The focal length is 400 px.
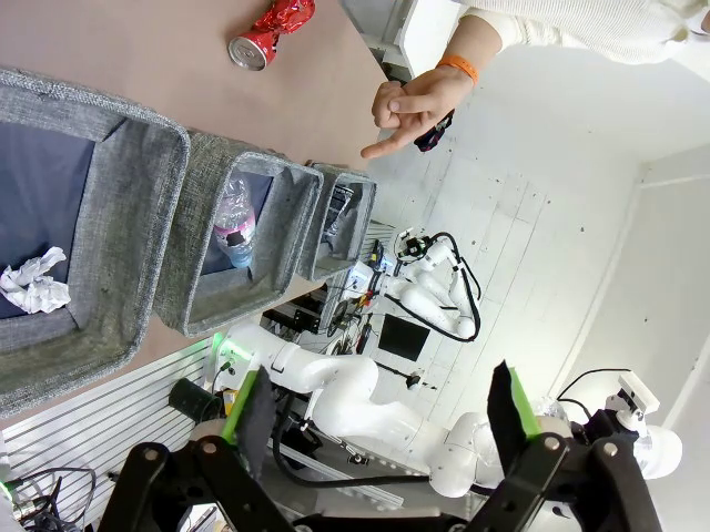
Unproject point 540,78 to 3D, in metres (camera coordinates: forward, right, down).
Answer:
(2.604, 1.383, -1.473)

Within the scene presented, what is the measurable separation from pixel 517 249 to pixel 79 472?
3.65 m

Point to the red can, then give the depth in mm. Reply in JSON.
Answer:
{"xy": [272, 27], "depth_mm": 399}

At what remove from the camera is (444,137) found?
3533 millimetres

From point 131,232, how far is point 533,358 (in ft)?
12.84

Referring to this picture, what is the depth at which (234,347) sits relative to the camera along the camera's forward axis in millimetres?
970

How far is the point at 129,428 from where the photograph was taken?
2.311 ft

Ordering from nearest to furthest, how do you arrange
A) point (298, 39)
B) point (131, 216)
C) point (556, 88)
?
1. point (131, 216)
2. point (298, 39)
3. point (556, 88)

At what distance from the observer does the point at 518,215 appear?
3516 mm

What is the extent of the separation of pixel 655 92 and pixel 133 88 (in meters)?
2.96

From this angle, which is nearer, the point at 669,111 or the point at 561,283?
the point at 669,111

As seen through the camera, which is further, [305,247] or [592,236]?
[592,236]

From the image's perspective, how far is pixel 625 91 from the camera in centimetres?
218.6

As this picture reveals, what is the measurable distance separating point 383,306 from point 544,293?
161.5cm

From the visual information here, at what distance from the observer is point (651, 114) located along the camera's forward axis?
7.496 ft

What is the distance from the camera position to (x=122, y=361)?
1.035ft

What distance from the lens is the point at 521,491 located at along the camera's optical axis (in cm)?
7.7

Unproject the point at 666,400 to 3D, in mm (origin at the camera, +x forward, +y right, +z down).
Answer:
(1957, 1978, 830)
